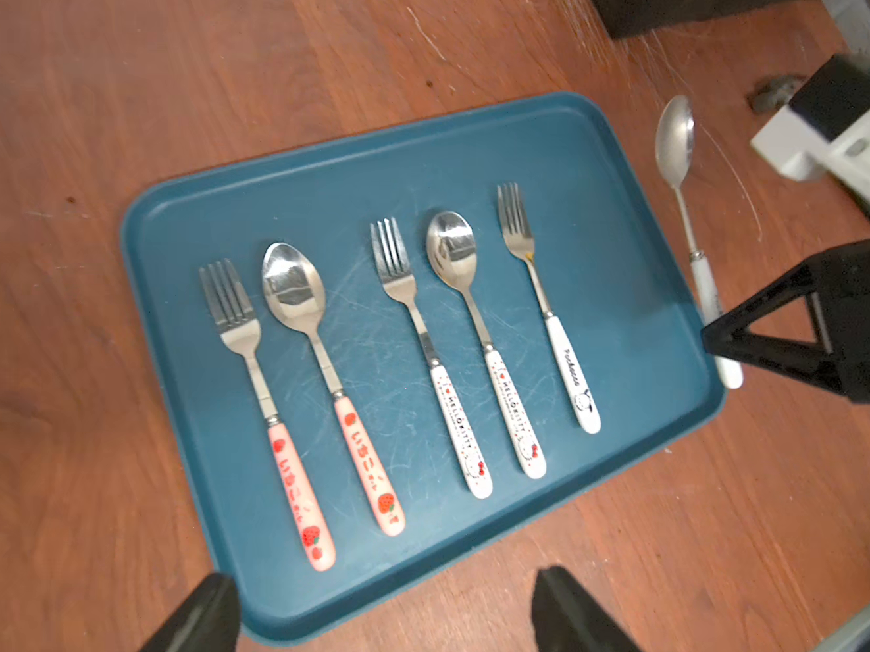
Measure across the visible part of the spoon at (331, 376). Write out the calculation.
Actual span ≈ 18.2 cm
Edge pixels: (273, 244), (401, 532)
Span in the image = √((401 - 273)² + (532 - 244)²) = 315 px
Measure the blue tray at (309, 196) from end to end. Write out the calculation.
Actual span ≈ 38.3 cm
Edge pixels: (175, 431), (676, 264)
Span in the image = √((676 - 175)² + (431 - 264)²) = 528 px
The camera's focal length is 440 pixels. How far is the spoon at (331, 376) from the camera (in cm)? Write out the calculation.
Distance = focal length · actual span / span in the image = 440 · 18.2 / 315 = 25.4 cm
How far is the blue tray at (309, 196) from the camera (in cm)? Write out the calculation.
Distance = focal length · actual span / span in the image = 440 · 38.3 / 528 = 31.9 cm
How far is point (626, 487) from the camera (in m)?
0.315
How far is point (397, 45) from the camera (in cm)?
35.6
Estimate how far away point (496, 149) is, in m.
0.349
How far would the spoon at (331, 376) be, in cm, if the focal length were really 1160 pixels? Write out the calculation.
Distance = focal length · actual span / span in the image = 1160 · 18.2 / 315 = 67.0 cm
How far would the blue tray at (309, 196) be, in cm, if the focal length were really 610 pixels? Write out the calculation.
Distance = focal length · actual span / span in the image = 610 · 38.3 / 528 = 44.2 cm
